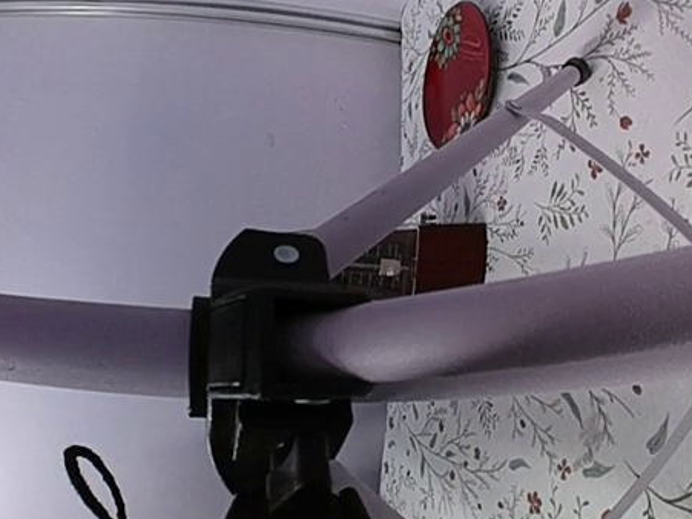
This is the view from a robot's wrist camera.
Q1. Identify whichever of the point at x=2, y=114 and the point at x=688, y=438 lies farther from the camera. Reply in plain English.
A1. From the camera's viewpoint, the farther of the point at x=2, y=114 and the point at x=688, y=438 is the point at x=2, y=114.

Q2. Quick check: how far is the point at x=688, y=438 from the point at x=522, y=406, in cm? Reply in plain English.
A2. Measured point to point, the point at x=688, y=438 and the point at x=522, y=406 are 16.9 centimeters apart.

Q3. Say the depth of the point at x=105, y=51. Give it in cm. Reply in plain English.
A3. From the lens, the point at x=105, y=51 is about 67.1 centimeters away.

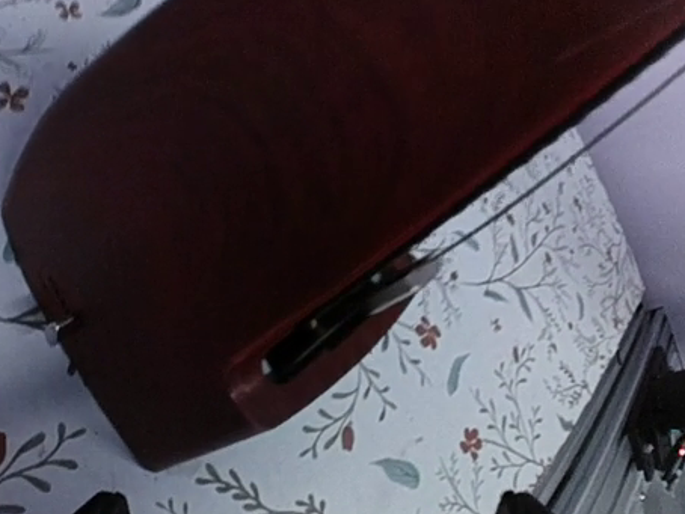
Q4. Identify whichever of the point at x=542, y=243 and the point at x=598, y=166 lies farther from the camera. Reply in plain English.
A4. From the camera's viewpoint, the farther of the point at x=542, y=243 and the point at x=598, y=166 is the point at x=598, y=166.

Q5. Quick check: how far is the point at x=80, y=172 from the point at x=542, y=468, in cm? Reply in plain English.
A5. Measured point to point, the point at x=80, y=172 and the point at x=542, y=468 are 30.2 centimeters apart.

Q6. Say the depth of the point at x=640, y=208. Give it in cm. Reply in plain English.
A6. From the lens, the point at x=640, y=208 is about 63.7 centimeters away.

